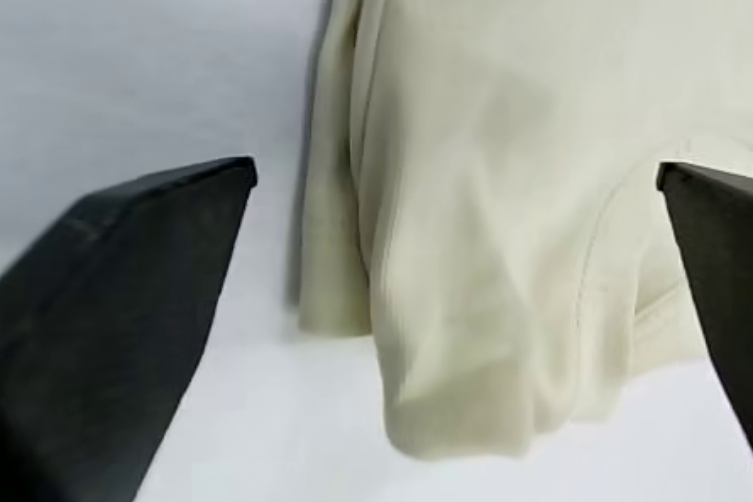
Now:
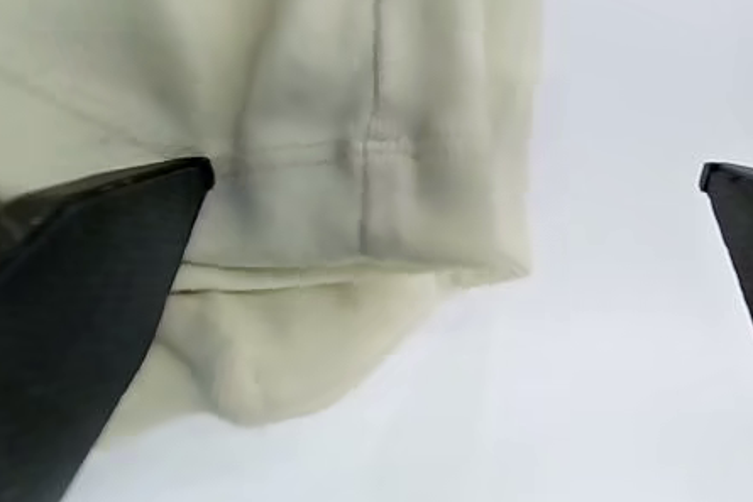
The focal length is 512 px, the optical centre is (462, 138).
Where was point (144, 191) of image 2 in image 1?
on the gripper
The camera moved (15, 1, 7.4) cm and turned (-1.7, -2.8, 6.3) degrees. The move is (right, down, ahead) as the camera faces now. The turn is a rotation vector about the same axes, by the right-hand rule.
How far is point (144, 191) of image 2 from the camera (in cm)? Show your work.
Same point in image 1: it moves with the camera, so can't triangulate
Depth by eye ≈ 7.8 cm
